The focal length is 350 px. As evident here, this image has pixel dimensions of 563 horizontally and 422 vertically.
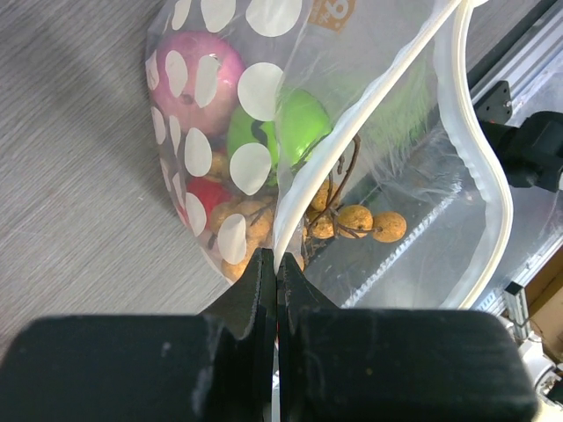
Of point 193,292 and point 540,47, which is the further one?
point 540,47

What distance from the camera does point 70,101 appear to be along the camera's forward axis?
0.855 ft

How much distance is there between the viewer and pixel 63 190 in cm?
28.0

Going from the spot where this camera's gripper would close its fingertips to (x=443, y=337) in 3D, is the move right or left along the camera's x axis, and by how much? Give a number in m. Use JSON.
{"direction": "right", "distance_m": 0.019}

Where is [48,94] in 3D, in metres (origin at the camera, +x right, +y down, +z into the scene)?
(-0.173, -0.088, 0.252)

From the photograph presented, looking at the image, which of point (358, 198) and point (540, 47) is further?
point (540, 47)

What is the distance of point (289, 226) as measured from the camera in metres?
0.125

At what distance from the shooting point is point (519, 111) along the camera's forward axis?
55.2 cm

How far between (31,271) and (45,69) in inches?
6.48

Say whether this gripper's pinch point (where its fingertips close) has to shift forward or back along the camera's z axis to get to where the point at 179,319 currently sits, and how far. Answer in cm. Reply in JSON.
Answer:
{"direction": "back", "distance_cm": 11.5}

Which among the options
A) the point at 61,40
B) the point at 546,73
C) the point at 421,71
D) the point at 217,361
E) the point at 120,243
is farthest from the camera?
the point at 546,73

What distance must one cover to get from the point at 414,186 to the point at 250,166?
1.212 ft

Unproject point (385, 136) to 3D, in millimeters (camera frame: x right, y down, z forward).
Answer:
(130, -96, 434)

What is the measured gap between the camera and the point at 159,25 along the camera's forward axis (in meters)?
0.258

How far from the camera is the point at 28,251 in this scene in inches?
11.17

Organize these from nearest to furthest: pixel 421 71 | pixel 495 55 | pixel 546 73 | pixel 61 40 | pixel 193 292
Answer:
pixel 61 40, pixel 193 292, pixel 421 71, pixel 495 55, pixel 546 73

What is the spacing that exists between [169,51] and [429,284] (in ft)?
1.770

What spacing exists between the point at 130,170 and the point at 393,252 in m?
0.392

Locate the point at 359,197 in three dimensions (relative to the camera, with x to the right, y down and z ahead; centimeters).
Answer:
(10.0, -2.0, 45.1)

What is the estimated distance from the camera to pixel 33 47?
0.783 ft

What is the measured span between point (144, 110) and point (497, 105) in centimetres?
49.5

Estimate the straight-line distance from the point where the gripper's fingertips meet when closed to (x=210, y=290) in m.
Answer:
0.262

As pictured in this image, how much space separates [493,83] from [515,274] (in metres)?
0.504

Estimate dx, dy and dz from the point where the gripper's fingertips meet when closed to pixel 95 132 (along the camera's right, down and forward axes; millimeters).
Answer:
(-147, -83, 127)

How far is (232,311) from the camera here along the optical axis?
0.081 metres

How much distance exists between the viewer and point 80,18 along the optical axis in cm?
24.5

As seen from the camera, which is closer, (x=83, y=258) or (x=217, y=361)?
(x=217, y=361)
